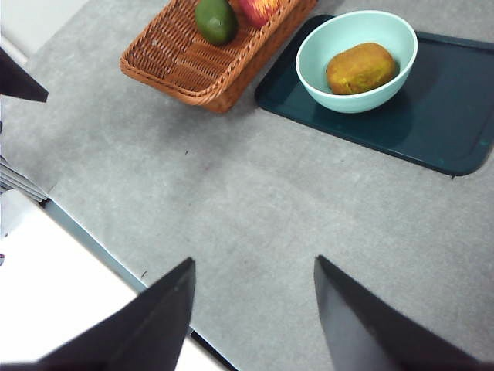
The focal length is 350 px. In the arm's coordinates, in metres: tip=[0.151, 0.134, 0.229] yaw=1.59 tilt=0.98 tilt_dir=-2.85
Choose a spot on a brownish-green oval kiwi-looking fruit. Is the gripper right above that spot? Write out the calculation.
Brownish-green oval kiwi-looking fruit: pixel (360, 69)
Going straight down, the gripper lands at: (343, 346)
Error right in the image ≈ 0.057 m
Error up in the image ≈ 0.253 m
Image right, in the arm's axes = (cos(yaw), sin(yaw)) = (cos(1.59), sin(1.59)) = (-0.019, 1.000)
Image up, in the arm's axes = (-sin(yaw), cos(yaw)) = (-1.000, -0.019)
Move = error right × image right + error up × image up = 0.057 × (-0.019, 1.000) + 0.253 × (-1.000, -0.019) = (-0.254, 0.052) m
New position = tip + move = (0.151, 0.134) + (-0.254, 0.052) = (-0.103, 0.186) m
Length of the move = √((-0.254)² + 0.052²) = 0.259 m
Lined up (within 0.02 m)? 0.259 ≥ 0.02, so no
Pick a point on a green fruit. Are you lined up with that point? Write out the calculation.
Green fruit: pixel (217, 20)
Going straight down, the gripper lands at: (343, 346)
Error right in the image ≈ -0.108 m
Error up in the image ≈ 0.397 m
Image right, in the arm's axes = (cos(yaw), sin(yaw)) = (cos(1.59), sin(1.59)) = (-0.019, 1.000)
Image up, in the arm's axes = (-sin(yaw), cos(yaw)) = (-1.000, -0.019)
Move = error right × image right + error up × image up = -0.108 × (-0.019, 1.000) + 0.397 × (-1.000, -0.019) = (-0.395, -0.116) m
New position = tip + move = (0.151, 0.134) + (-0.395, -0.116) = (-0.244, 0.018) m
Length of the move = √((-0.395)² + (-0.116)²) = 0.412 m
Lined up (within 0.02 m)? 0.412 ≥ 0.02, so no
